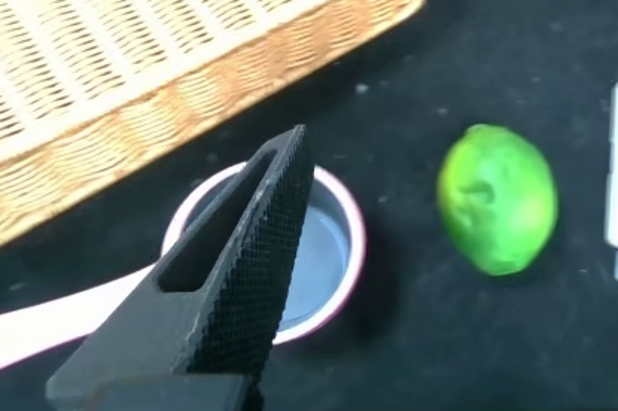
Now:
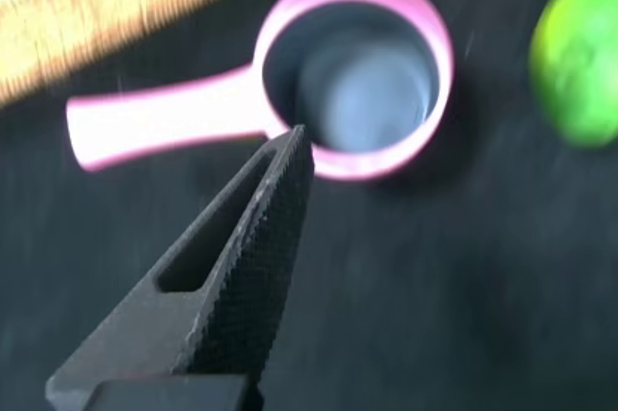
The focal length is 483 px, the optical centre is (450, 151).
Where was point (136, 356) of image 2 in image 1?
on the gripper
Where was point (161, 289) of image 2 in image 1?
on the gripper
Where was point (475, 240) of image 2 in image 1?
[409, 392]
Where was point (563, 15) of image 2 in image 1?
[462, 159]
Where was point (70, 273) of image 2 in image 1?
out of view
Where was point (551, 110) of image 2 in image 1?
[465, 248]
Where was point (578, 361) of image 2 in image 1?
out of view
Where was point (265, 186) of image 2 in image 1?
on the gripper
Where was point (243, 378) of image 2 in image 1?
on the gripper
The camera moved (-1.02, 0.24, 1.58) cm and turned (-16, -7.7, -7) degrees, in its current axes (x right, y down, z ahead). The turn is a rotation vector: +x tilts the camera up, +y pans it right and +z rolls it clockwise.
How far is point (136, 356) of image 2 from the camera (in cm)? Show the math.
In image 1: it moves with the camera, so can't triangulate
Depth by eye ~ 6.5 cm
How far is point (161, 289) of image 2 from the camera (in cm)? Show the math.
In image 1: it moves with the camera, so can't triangulate
Depth by eye ~ 7.6 cm
